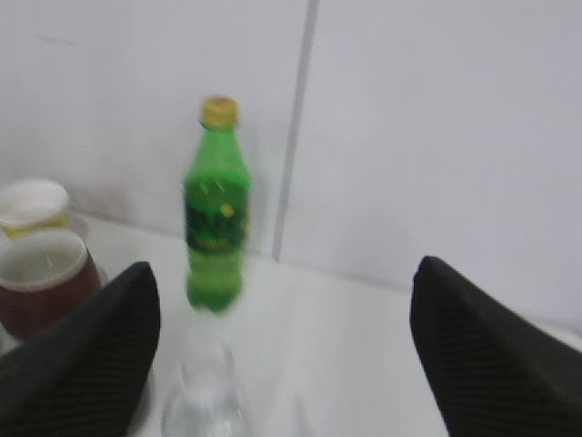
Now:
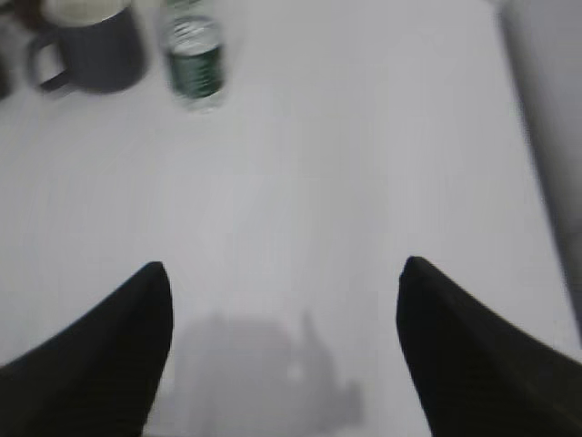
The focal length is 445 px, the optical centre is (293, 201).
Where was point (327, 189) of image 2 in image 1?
out of view
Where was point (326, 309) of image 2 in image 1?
out of view
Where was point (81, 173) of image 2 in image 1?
out of view
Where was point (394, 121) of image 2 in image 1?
out of view
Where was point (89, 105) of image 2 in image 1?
hidden
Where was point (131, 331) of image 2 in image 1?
on the gripper
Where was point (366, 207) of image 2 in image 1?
out of view
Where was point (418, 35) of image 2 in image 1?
hidden
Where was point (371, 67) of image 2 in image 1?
hidden
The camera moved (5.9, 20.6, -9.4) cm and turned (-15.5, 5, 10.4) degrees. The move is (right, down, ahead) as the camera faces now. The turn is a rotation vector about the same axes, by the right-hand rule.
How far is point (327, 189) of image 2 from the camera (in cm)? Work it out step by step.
Same point in image 1: out of view, so can't triangulate
Depth by eye ≈ 42.4 cm
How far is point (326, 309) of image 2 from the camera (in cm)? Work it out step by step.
Same point in image 1: out of view, so can't triangulate
Depth by eye ≈ 35.7 cm
